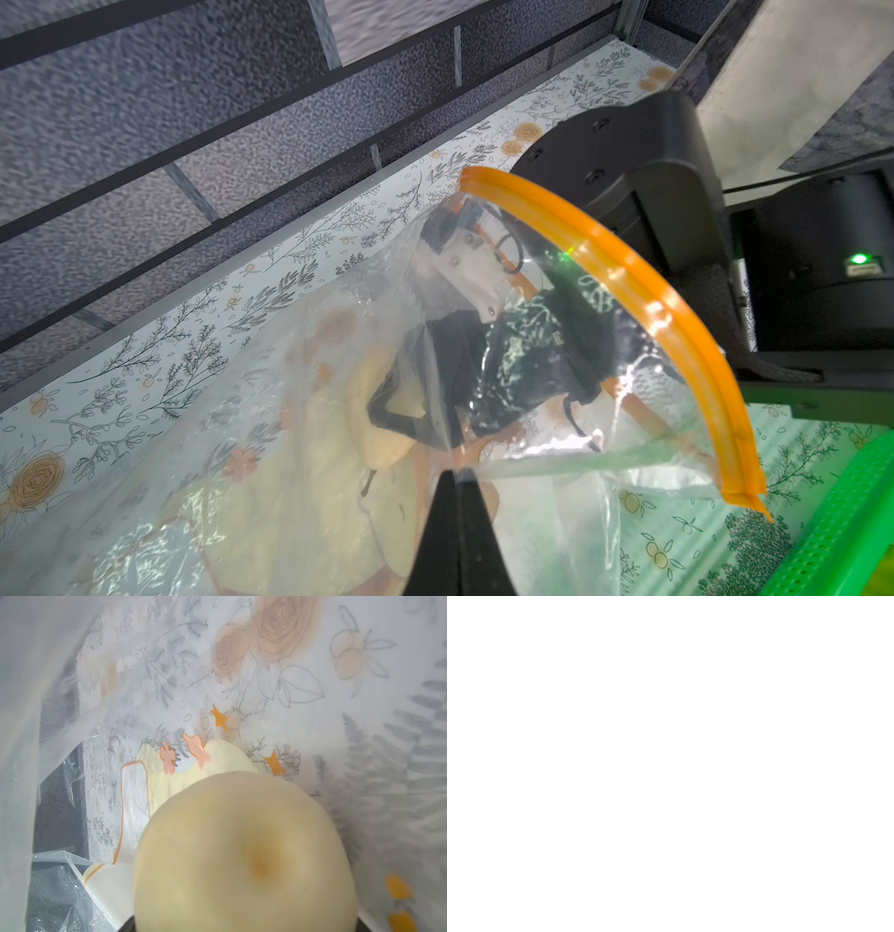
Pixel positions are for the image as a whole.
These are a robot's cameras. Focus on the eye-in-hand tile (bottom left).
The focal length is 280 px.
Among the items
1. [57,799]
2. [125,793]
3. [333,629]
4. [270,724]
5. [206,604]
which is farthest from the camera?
[57,799]

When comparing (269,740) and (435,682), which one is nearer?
(435,682)

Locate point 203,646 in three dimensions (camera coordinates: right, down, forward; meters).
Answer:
(-0.012, -0.069, 0.179)

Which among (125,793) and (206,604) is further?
(125,793)

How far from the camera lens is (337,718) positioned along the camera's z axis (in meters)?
0.106

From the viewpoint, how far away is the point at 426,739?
0.082 meters

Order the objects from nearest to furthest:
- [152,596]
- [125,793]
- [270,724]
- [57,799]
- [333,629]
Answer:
1. [333,629]
2. [270,724]
3. [152,596]
4. [125,793]
5. [57,799]

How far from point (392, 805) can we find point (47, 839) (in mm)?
536

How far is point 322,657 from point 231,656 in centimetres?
6.0

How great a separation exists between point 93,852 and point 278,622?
43.4cm

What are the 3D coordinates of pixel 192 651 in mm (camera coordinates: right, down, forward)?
(-20, -70, 189)

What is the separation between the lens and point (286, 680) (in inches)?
4.94

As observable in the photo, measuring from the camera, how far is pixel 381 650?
9.2 centimetres

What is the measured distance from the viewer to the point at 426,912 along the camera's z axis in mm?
83

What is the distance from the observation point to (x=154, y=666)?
9.40 inches

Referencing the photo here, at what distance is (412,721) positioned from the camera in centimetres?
8.5

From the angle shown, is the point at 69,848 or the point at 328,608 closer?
the point at 328,608

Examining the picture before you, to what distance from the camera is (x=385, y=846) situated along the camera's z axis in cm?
9.2

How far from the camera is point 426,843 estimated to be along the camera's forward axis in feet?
0.270

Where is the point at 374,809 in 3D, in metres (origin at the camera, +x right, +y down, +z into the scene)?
(0.054, 0.015, 0.095)

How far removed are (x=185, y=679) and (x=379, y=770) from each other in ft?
0.470

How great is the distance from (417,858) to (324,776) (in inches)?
1.61

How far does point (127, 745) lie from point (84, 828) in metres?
0.261
